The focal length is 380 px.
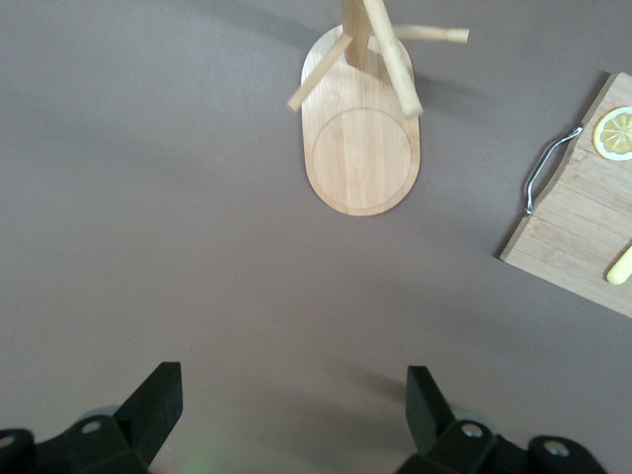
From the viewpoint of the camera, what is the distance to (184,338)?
1.808 feet

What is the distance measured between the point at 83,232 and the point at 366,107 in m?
0.411

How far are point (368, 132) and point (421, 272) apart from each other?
19.1cm

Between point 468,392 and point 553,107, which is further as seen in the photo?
point 468,392

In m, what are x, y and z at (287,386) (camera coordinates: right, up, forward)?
(-0.046, -0.213, 0.559)

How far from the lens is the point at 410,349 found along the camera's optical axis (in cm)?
53.0

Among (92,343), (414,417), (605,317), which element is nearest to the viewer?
(414,417)

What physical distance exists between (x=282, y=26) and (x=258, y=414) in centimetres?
53.0

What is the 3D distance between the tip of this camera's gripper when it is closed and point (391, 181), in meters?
0.343

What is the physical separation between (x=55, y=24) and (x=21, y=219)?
257mm

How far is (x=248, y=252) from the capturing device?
1.674 ft

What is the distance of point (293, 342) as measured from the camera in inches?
21.25

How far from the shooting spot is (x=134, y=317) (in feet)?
1.798

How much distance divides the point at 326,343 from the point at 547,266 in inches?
11.90

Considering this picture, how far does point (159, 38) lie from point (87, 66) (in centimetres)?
9.9

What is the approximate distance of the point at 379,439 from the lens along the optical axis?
573 mm

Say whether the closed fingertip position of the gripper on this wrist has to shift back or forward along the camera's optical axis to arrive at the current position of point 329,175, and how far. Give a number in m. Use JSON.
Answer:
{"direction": "forward", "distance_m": 0.304}

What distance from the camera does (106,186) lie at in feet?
1.642

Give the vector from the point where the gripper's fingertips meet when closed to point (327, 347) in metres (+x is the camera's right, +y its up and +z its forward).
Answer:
(0.022, -0.087, 0.374)

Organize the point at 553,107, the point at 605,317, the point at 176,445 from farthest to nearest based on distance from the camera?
the point at 176,445 → the point at 605,317 → the point at 553,107

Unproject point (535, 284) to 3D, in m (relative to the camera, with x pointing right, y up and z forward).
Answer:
(0.281, -0.057, 0.494)

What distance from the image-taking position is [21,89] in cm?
47.5

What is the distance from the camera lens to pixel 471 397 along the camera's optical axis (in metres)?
0.543

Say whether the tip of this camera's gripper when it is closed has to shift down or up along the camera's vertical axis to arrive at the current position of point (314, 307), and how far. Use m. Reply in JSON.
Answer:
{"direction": "down", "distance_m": 0.028}

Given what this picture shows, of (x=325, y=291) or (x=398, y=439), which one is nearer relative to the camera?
(x=325, y=291)

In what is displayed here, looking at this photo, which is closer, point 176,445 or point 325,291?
point 325,291

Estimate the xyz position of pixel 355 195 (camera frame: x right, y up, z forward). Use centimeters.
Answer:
(4.4, 5.7, 47.2)
